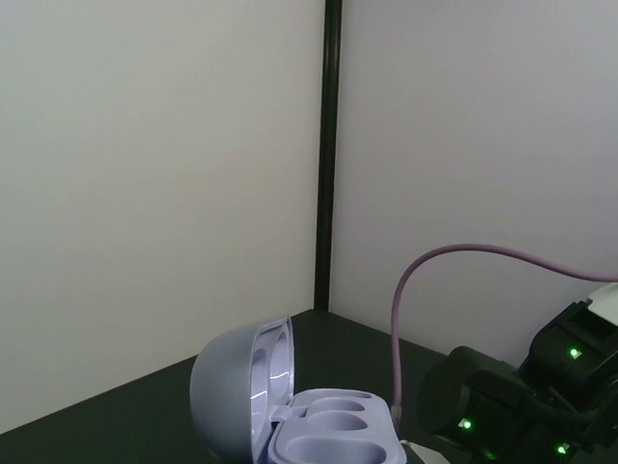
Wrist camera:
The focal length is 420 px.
How far is the spot at pixel [575, 248] from me, looking through this camera (centimetres)? Round it.
70 cm, roughly.

How far is the spot at pixel [45, 442] from me, looking through this camera (centimetres)? Round it.
58 cm, roughly.

How far is the spot at pixel [215, 261] from me, looking through this camera (centimetres)? Round it.
85 cm, roughly.

How far is the spot at pixel [519, 318] from me, looking through this camera (centimetres)? Round it.
78 cm, roughly.

How far is the spot at pixel [344, 234] from me, looking through this camera (centimetres)? Round it.
105 cm, roughly.

